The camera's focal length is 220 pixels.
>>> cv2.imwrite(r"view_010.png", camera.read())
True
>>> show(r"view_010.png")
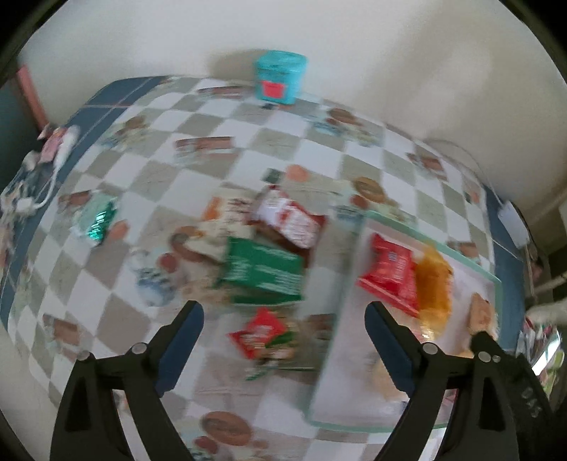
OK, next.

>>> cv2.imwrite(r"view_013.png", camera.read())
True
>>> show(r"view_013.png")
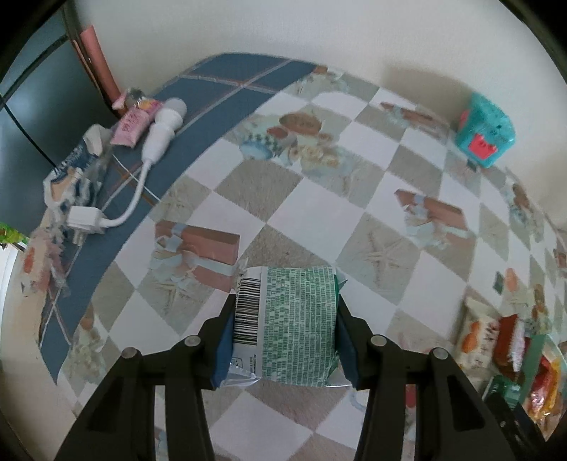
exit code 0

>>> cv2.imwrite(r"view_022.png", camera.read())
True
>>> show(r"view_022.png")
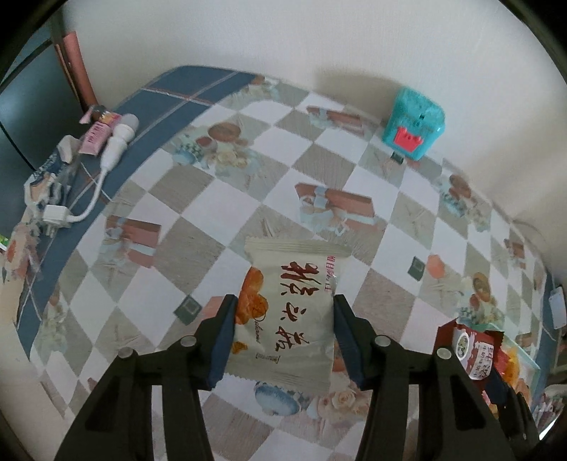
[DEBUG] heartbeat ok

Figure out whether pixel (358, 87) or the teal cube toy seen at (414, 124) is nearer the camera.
teal cube toy seen at (414, 124)
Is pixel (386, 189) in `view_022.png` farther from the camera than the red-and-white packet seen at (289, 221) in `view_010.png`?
yes
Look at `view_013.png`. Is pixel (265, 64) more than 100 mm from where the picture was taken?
yes
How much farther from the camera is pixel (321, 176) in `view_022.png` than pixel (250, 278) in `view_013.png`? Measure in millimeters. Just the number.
149
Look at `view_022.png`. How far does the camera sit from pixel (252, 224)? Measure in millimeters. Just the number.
224
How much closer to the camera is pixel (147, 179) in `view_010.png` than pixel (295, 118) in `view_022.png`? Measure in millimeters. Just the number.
53
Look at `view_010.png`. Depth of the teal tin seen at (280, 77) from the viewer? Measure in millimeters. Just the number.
303
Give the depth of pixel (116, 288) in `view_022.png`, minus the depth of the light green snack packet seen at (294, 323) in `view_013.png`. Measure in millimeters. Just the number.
84
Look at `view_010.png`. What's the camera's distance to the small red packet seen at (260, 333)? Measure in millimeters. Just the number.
163
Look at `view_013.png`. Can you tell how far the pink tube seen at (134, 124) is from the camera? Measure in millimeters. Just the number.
240
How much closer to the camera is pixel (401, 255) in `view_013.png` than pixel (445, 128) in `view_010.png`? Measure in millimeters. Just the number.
156
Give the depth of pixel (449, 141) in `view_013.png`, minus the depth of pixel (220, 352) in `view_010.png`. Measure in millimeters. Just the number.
61
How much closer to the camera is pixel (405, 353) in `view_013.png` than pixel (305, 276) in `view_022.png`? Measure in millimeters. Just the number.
49
